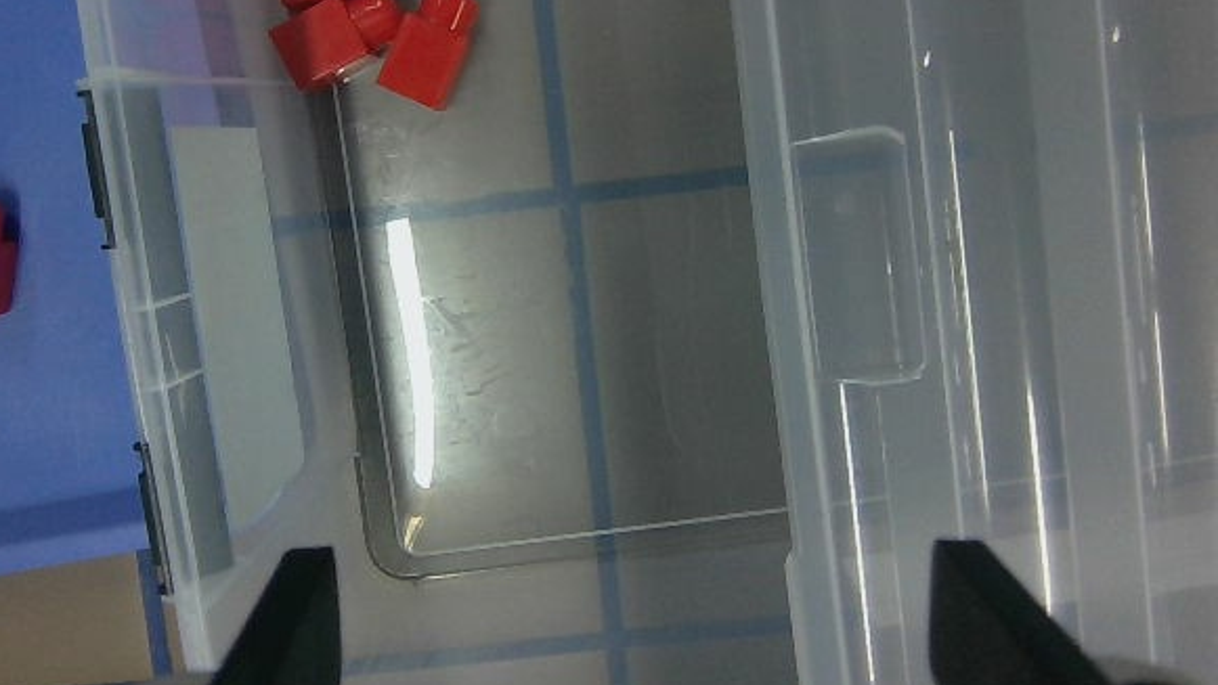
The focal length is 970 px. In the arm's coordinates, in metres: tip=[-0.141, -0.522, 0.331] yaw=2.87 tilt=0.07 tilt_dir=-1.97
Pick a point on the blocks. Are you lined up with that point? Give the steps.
Blocks: at (357, 15)
Where the gripper would land: (577, 299)
Gap right in the picture ≈ -0.100 m
Gap up in the picture ≈ 0.140 m
Picture right, in the arm's axes = (cos(yaw), sin(yaw)) = (cos(2.87), sin(2.87)) = (-0.963, 0.268)
Picture up, in the arm's axes = (-sin(yaw), cos(yaw)) = (-0.268, -0.963)
Move = gap right * picture right + gap up * picture up = -0.100 * (-0.963, 0.268) + 0.140 * (-0.268, -0.963) = (0.059, -0.162) m
Target = tip + move = (-0.141, -0.522) + (0.059, -0.162) = (-0.082, -0.684) m
Distance to move = sqrt(0.059^2 + (-0.162)^2) = 0.172 m
Lined up (within 0.02 m)? 0.172 >= 0.02, so no
